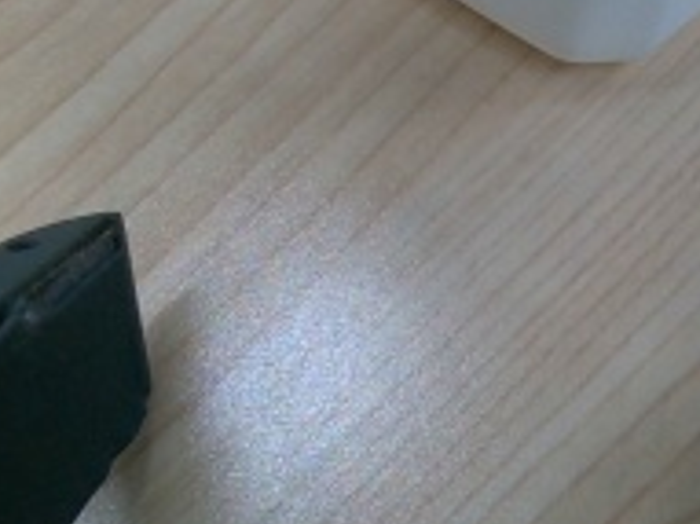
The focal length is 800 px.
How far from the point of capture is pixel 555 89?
0.112 meters

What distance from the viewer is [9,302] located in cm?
7.2

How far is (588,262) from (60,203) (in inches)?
2.81

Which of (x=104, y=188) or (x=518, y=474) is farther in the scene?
(x=104, y=188)

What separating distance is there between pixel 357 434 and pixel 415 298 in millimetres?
19

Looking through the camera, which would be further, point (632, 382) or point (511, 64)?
point (511, 64)

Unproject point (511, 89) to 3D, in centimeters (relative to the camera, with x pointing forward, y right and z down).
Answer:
(11.3, 2.3, -2.5)

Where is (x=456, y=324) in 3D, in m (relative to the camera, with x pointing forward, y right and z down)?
(0.100, 0.014, 0.008)

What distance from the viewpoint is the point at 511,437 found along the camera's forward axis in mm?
94

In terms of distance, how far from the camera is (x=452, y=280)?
10.3 cm

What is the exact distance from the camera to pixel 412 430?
0.096 metres

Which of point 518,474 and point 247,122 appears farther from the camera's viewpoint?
point 247,122

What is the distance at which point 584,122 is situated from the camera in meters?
0.109

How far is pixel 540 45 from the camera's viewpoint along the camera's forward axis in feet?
0.350

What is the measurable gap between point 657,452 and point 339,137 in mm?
60

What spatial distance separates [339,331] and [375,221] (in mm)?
16

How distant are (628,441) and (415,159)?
47mm

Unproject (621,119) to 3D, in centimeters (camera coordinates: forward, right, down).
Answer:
(10.8, 3.8, -2.0)

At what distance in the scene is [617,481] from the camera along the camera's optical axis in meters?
0.090

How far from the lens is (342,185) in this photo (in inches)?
4.34
